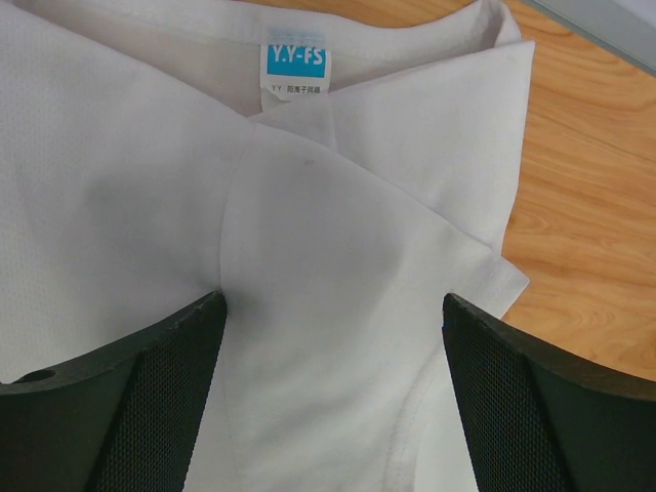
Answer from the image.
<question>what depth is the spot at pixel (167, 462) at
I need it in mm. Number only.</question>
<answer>100</answer>
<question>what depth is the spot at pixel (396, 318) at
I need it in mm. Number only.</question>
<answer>186</answer>
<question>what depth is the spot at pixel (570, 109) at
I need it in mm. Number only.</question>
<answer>204</answer>
